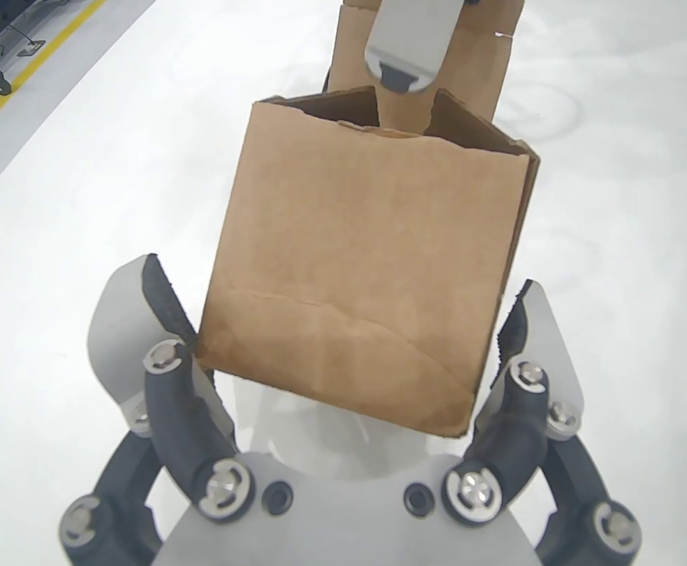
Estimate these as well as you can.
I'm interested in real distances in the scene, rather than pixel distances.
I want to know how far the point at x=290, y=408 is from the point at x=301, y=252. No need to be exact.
9 centimeters.
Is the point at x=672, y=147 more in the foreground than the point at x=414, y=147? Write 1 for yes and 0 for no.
0
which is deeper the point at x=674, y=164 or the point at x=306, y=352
The point at x=674, y=164.
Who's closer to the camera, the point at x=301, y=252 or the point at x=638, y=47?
The point at x=301, y=252.
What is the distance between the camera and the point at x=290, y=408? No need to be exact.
16 centimeters.
